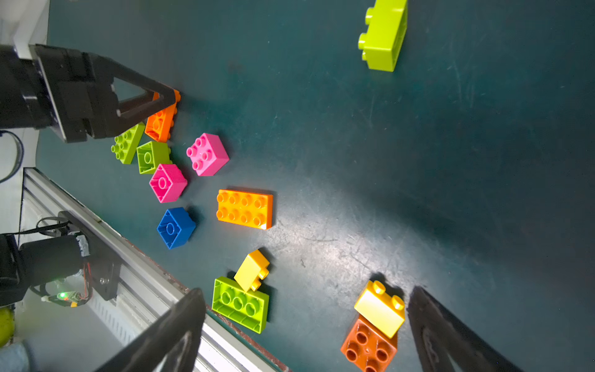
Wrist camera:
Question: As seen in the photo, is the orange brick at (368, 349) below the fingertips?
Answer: yes

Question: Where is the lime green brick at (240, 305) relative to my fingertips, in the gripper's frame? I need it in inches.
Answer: 3 in left, then 5 in down, then 3 in forward

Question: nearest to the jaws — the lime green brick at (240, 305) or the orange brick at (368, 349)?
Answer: the orange brick

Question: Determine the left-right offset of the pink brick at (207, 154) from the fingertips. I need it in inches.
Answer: 4 in left

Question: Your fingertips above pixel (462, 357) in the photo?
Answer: yes

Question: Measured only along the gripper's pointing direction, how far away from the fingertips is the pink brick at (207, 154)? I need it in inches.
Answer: 6 in

